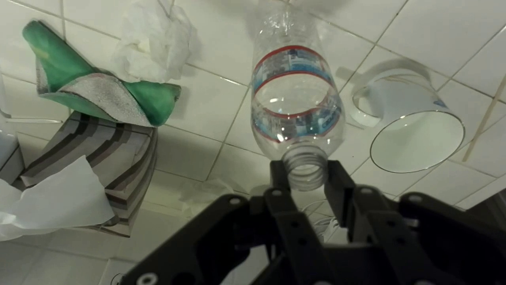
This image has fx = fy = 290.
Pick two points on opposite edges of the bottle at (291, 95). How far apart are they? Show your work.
Physical size ≈ 6.0 cm
Edge pixels: (251, 95), (338, 95)
Apparent size = 338 - 251 = 87 px
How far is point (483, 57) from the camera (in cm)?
33.4
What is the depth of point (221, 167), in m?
0.502
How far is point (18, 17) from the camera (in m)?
0.329
